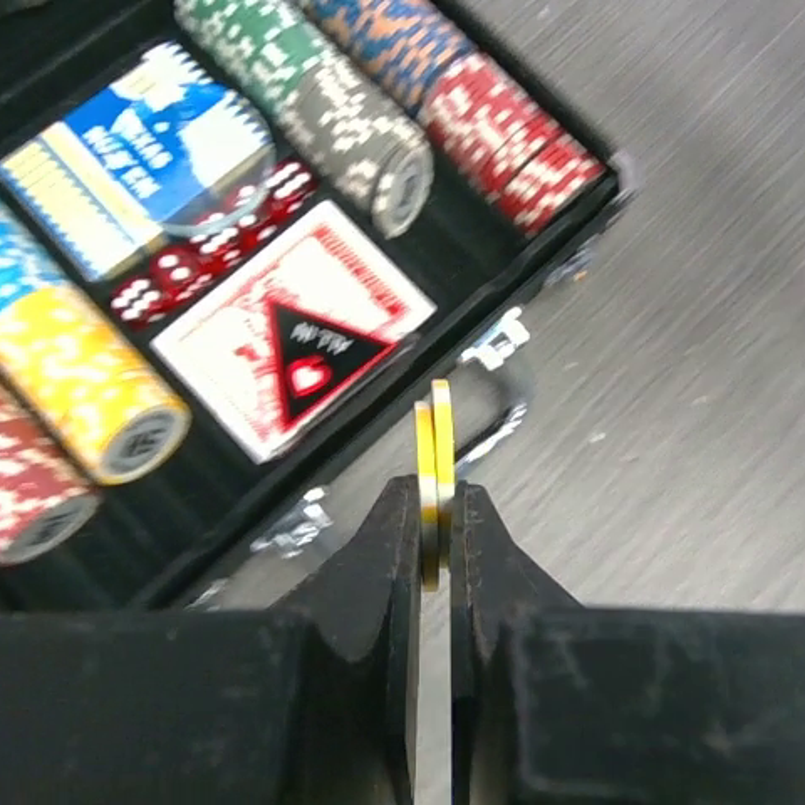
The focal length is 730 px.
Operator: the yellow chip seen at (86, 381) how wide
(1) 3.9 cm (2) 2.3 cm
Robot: 1
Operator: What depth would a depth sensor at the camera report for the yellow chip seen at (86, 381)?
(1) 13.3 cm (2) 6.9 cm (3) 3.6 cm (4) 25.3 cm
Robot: 4
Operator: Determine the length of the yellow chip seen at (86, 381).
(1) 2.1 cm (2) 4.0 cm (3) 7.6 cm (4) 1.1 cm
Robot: 3
